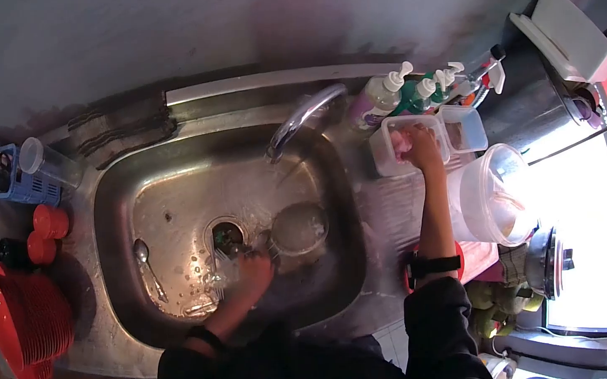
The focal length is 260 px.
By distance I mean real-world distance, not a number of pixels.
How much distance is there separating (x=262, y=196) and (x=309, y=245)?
0.174m

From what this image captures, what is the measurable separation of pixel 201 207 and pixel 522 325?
1.756m

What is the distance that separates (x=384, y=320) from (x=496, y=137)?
0.712 meters

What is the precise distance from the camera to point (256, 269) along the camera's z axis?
1.623ft

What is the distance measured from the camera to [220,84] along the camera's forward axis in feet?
1.338

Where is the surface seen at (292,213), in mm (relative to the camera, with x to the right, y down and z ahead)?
(-27, 57, 613)

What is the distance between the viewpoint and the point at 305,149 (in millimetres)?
658

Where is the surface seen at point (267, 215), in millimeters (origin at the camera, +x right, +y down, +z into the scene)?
(-89, 65, 627)

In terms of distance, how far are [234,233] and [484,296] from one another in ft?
4.571

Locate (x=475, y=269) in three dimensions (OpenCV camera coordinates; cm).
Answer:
(45.3, 22.0, 54.3)

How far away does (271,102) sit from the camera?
1.734ft

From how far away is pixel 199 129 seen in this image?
0.482 meters

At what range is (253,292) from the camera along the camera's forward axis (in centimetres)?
45.9

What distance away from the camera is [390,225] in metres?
0.520

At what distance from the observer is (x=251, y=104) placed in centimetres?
50.8

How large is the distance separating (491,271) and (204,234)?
1.221m

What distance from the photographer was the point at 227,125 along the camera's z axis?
492mm
